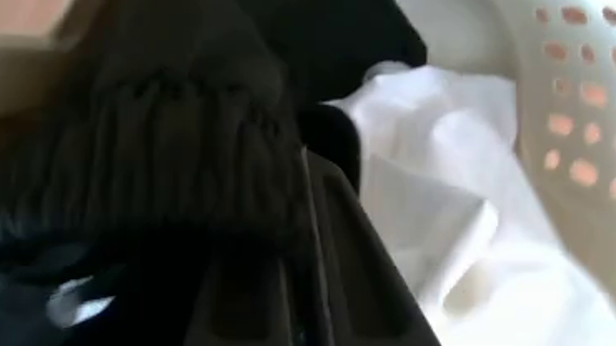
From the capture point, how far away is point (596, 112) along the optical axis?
0.417 m

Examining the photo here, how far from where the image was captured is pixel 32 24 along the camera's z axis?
17.07 inches

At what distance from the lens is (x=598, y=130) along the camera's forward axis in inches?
16.39

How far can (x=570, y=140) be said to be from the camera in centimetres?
43.2

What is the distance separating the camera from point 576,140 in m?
0.429

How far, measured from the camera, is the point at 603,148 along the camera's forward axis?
0.413 m

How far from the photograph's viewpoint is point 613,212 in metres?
0.403

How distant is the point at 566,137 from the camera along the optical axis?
43.4 centimetres

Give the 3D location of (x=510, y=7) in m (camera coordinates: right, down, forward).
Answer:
(0.156, -0.129, 0.447)

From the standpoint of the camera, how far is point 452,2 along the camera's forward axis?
0.452 meters
